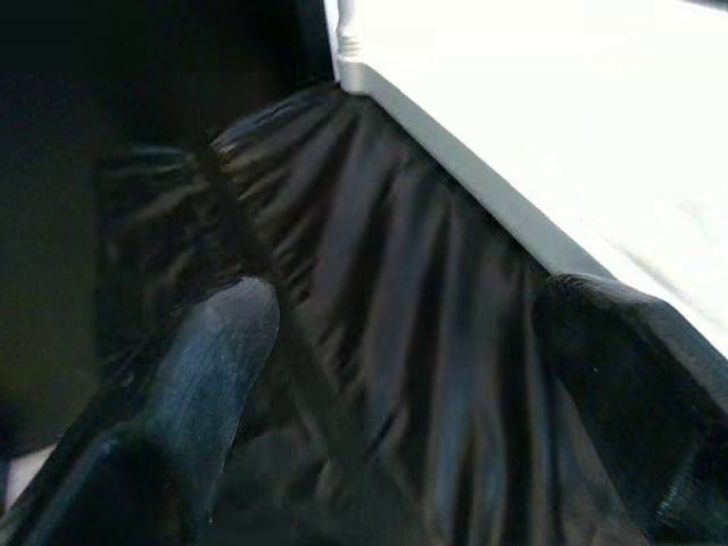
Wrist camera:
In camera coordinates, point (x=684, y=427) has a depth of 62 mm.
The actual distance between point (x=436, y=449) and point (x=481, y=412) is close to 27 mm.
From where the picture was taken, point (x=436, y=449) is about 195 mm away.
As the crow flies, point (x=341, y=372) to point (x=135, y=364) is 163 mm.
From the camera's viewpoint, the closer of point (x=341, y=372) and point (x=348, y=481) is point (x=348, y=481).
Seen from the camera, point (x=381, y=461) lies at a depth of 194 mm.
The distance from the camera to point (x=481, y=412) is 204 mm.
